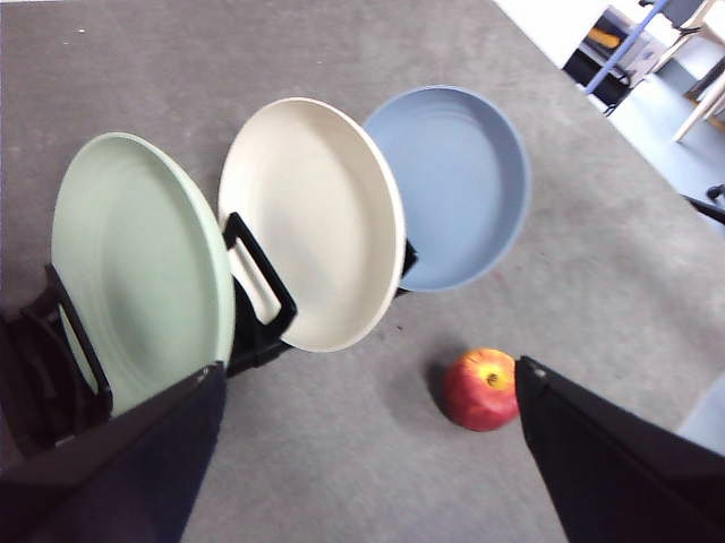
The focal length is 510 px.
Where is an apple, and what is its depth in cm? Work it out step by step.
Location: (479, 389)
Edges: (477, 348), (483, 430)
Apparent size = √((483 − 477)² + (430 − 348)²) = 82 px
Actual size ≈ 7.1 cm
Depth = focal length × actual size / apparent size = 510 × 7.1 / 82 = 44.2 cm
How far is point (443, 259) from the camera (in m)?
0.503
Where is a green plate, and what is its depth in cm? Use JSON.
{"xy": [139, 251], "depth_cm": 36.9}
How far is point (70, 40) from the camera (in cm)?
57.6
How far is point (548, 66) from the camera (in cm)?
93.3
